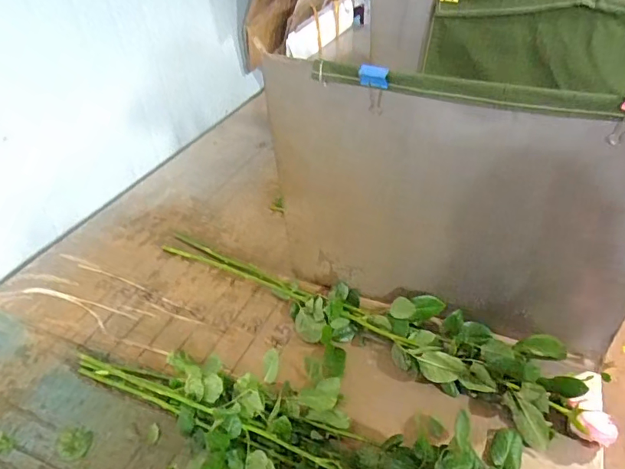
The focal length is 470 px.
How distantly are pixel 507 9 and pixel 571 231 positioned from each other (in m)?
0.418

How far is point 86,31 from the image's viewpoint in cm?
113.2

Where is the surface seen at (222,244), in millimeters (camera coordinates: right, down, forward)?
(-173, 20, 931)

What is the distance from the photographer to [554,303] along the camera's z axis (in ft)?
2.117

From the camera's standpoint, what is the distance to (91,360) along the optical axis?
2.328 feet

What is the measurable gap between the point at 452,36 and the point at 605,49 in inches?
10.11

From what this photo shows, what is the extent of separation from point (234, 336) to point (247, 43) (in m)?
1.046

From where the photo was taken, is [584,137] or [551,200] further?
[551,200]

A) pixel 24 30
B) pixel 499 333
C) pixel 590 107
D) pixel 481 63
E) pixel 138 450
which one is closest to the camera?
pixel 590 107

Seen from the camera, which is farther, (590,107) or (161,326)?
(161,326)

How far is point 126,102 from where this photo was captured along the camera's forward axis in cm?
123.4

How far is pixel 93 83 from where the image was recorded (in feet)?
3.854

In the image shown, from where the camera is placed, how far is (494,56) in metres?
0.875

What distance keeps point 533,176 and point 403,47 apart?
513 millimetres

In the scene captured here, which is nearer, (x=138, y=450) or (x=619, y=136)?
(x=619, y=136)

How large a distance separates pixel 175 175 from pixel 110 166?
0.592 ft

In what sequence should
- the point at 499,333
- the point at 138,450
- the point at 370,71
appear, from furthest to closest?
1. the point at 499,333
2. the point at 138,450
3. the point at 370,71

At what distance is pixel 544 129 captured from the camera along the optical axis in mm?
484

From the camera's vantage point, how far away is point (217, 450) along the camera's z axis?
55.4cm

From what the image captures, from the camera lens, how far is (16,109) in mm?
1041

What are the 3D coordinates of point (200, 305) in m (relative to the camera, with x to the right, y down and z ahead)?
(-0.186, 0.119, 0.805)

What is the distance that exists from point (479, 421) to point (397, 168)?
354 mm

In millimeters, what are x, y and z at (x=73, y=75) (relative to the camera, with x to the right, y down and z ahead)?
(-556, -372, 1140)
